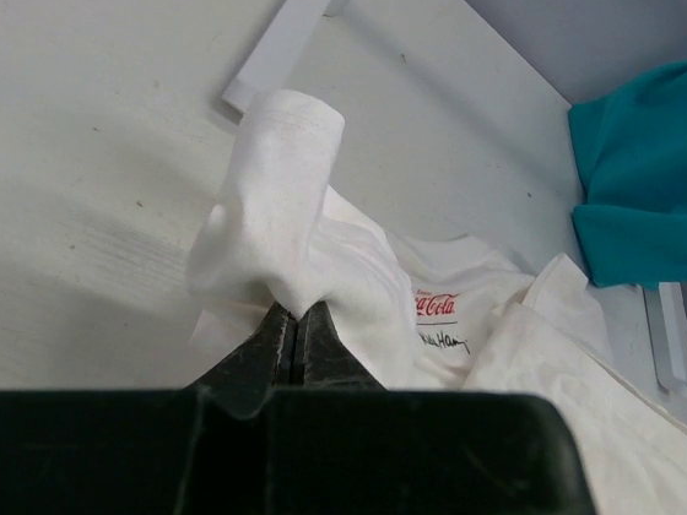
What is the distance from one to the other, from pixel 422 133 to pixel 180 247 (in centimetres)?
26.6

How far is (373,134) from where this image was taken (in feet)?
1.324

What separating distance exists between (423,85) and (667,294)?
0.449 m

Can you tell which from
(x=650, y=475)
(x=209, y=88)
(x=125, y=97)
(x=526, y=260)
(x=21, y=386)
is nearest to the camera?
(x=21, y=386)

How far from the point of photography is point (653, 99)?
600 millimetres

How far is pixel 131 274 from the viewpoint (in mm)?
248

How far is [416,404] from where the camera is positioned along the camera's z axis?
0.112 feet

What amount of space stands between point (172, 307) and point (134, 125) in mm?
108

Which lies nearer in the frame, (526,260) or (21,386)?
(21,386)

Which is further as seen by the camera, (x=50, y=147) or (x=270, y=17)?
(x=270, y=17)

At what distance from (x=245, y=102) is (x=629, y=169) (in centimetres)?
48.5

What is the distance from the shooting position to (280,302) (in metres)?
0.130

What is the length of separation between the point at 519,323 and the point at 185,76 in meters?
0.305

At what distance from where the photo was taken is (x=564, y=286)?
1.494ft

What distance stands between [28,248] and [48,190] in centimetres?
3.2

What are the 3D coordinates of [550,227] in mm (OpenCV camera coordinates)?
(230, -34, 547)

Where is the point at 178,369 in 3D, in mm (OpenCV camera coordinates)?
(-87, 59, 249)

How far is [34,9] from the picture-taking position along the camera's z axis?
0.255 metres

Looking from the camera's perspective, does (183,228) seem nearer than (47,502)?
No

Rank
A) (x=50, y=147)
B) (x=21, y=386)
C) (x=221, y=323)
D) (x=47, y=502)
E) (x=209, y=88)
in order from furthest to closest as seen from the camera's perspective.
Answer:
(x=209, y=88) > (x=50, y=147) > (x=21, y=386) > (x=221, y=323) > (x=47, y=502)

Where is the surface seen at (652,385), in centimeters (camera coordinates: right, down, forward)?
(37.0, 15.4, 59.0)

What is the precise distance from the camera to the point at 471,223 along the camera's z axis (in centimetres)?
45.5

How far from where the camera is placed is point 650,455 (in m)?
0.366
